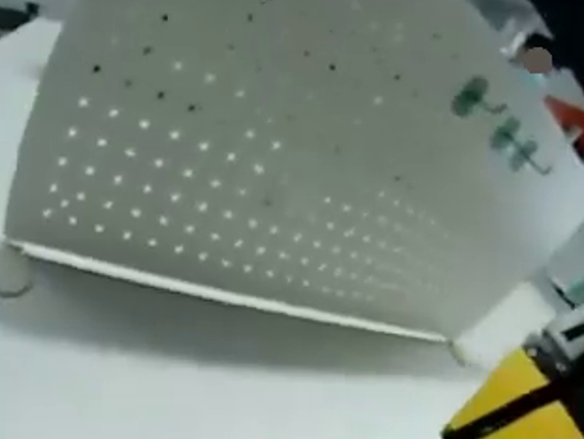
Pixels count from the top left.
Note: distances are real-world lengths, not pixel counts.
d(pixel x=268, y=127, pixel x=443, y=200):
221 millimetres
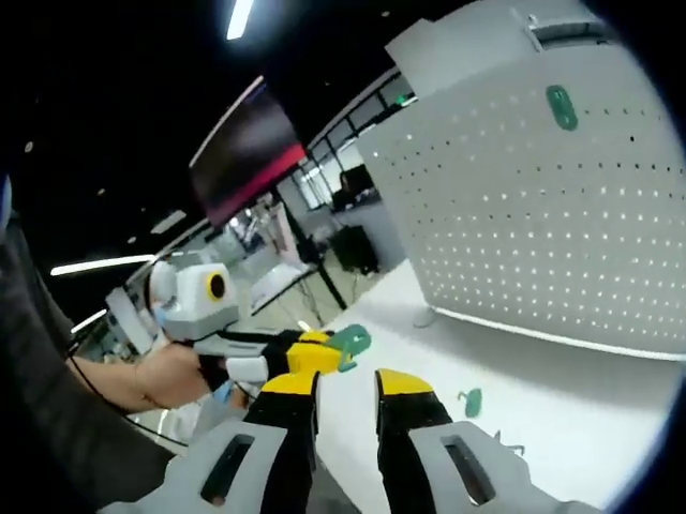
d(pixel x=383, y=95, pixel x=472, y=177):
4055 millimetres
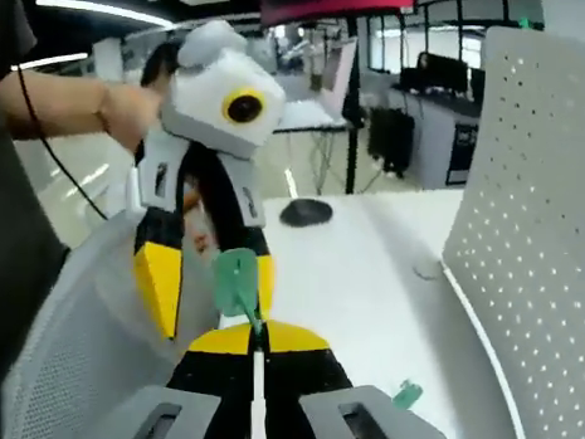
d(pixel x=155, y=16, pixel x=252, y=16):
2042 millimetres
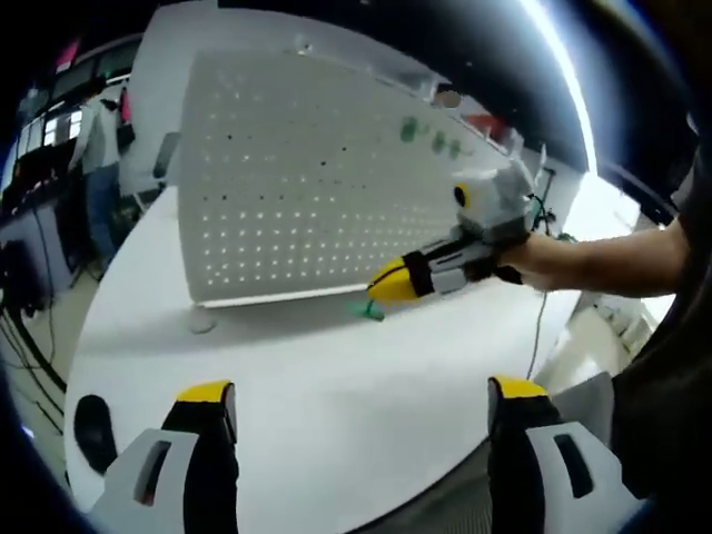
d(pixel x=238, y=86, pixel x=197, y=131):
70 millimetres
